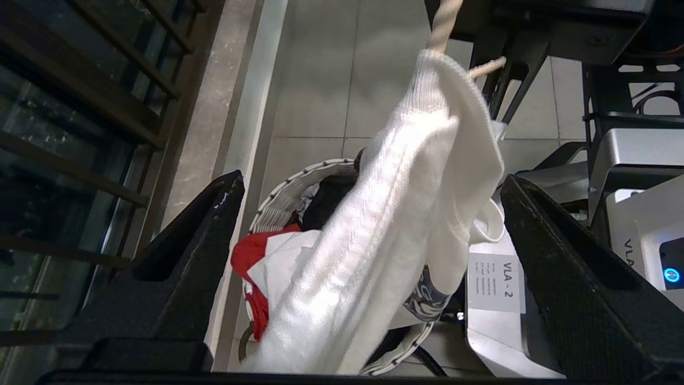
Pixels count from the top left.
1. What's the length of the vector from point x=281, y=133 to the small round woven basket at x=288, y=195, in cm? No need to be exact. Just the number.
46
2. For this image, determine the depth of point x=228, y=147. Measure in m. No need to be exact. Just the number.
0.82
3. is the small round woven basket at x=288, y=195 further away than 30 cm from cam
Yes.
